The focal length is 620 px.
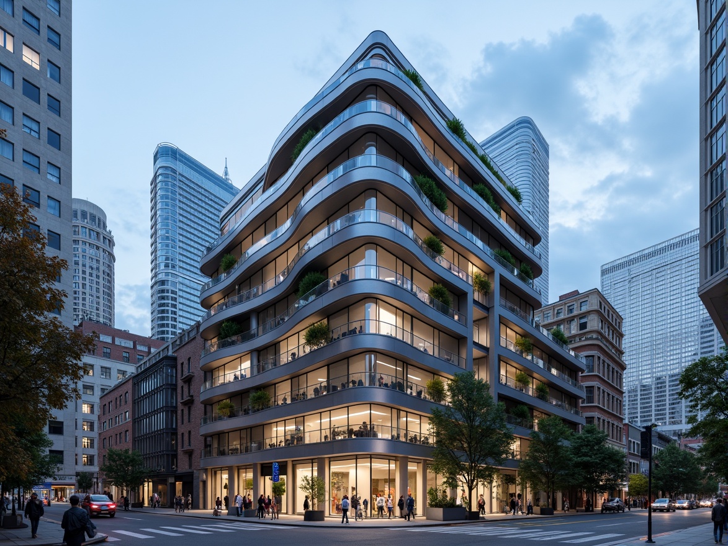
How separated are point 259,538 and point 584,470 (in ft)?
150

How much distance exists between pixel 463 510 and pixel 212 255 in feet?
132

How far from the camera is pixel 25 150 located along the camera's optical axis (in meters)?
51.3

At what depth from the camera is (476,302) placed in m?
53.8

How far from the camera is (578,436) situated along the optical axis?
63741mm

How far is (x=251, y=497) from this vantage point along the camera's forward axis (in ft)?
174

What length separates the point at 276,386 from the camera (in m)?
51.5

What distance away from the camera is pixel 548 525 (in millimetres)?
35622

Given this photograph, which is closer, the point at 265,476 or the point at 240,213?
the point at 265,476

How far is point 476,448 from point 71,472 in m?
44.9

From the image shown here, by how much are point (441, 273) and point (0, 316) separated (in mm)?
33542

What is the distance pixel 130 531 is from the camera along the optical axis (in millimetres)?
30399

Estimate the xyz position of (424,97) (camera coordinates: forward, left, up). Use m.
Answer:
(51.93, -5.07, 14.76)

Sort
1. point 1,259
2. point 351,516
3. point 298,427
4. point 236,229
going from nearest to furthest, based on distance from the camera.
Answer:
point 1,259, point 351,516, point 298,427, point 236,229

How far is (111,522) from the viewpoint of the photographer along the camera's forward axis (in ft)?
126

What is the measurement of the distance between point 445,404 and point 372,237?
14.6 metres

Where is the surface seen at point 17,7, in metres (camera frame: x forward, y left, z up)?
(51.70, 29.00, 22.22)

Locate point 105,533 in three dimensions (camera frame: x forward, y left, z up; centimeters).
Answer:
(2890, 1208, -1218)

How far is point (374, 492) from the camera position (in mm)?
40783

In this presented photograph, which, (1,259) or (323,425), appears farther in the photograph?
(323,425)

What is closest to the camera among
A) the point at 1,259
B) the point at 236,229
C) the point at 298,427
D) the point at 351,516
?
the point at 1,259

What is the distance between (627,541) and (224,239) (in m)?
50.2

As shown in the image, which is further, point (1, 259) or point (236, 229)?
point (236, 229)
